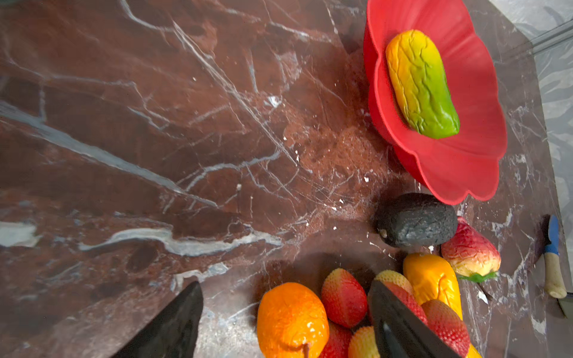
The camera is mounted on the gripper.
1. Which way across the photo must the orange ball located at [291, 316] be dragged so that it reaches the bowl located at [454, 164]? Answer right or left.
Right
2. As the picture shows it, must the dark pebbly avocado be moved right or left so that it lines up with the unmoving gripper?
Left
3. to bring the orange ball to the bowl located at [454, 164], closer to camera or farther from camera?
Farther
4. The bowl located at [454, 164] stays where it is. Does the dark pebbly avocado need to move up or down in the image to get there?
Up
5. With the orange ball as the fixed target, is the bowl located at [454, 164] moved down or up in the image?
Down
